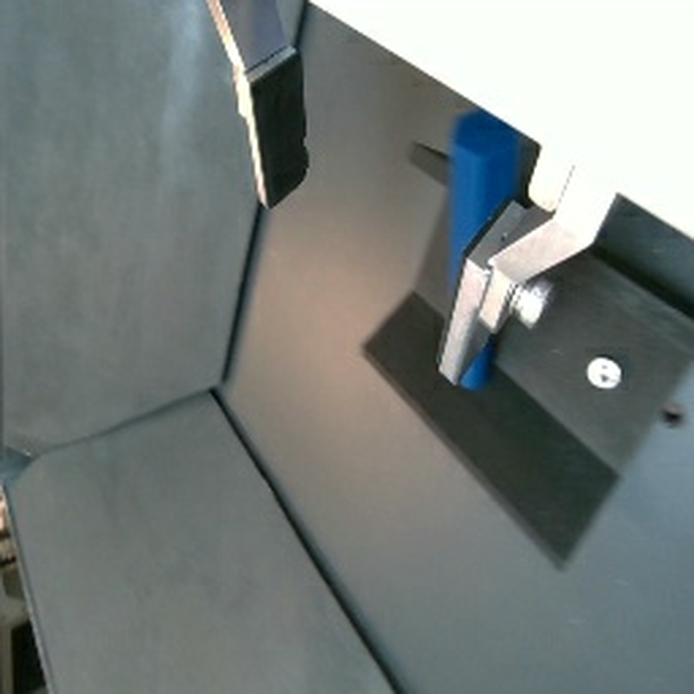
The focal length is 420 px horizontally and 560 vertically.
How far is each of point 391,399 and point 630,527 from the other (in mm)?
130

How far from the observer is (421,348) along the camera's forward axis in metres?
0.22

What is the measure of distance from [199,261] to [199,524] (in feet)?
0.54

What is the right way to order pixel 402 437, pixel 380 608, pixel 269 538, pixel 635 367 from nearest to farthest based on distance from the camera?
1. pixel 635 367
2. pixel 402 437
3. pixel 380 608
4. pixel 269 538

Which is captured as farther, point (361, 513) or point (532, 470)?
point (361, 513)

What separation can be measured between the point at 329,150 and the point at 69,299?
0.25m

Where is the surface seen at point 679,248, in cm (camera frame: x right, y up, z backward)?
(13.3, 2.9, -16.4)

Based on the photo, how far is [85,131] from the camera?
1.039 feet

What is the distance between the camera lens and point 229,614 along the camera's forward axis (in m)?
0.32

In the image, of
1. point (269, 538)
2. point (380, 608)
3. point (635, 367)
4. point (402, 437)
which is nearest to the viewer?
point (635, 367)

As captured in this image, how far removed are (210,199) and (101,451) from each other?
223 millimetres

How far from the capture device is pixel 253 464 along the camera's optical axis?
14.33 inches

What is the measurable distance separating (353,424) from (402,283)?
8.2 cm

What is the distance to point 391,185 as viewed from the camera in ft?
0.83

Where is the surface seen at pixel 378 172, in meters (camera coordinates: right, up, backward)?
(0.024, 0.080, -0.259)

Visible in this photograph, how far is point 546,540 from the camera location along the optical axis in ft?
0.56

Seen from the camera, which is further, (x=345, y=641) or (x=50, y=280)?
(x=50, y=280)

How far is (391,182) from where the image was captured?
252 mm

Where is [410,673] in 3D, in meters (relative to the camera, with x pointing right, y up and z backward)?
(0.046, -0.159, -0.272)

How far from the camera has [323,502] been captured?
1.039ft

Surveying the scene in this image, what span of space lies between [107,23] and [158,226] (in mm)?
109

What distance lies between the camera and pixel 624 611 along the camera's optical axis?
186 millimetres

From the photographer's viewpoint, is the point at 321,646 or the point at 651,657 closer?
the point at 651,657
